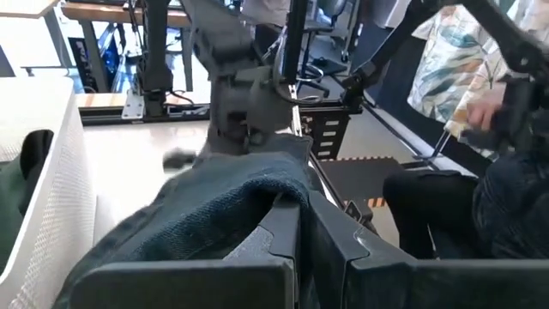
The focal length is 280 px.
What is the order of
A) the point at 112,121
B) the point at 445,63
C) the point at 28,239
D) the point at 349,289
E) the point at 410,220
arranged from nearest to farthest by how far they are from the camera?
the point at 349,289 < the point at 28,239 < the point at 112,121 < the point at 410,220 < the point at 445,63

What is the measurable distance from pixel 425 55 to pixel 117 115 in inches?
85.54

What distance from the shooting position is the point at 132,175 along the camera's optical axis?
0.57 metres

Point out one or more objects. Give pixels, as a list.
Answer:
- seated person (480, 103)

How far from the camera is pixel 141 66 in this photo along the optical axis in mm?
657

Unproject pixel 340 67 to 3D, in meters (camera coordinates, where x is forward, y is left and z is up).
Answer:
(3.291, -0.749, 1.069)

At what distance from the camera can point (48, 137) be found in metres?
0.29

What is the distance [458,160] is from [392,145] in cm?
50.2

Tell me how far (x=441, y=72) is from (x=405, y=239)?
1491mm

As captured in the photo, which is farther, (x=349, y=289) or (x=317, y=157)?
(x=317, y=157)

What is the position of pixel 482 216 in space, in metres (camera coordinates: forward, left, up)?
(0.792, -0.593, -0.171)

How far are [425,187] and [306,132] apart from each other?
44.0cm

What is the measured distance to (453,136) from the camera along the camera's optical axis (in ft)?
6.62

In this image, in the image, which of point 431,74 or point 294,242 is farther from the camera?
point 431,74

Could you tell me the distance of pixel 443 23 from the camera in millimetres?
1929

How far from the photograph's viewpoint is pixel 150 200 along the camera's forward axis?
1.733ft

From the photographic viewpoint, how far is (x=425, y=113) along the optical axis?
218.1 centimetres

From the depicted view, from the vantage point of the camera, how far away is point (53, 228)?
265 millimetres
